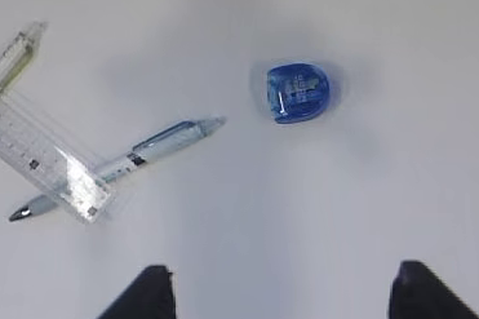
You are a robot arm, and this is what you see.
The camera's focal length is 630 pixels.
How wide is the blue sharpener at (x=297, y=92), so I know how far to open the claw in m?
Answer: 0.041
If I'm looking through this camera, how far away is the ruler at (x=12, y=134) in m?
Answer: 0.428
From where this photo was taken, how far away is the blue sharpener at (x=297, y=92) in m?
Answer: 0.403
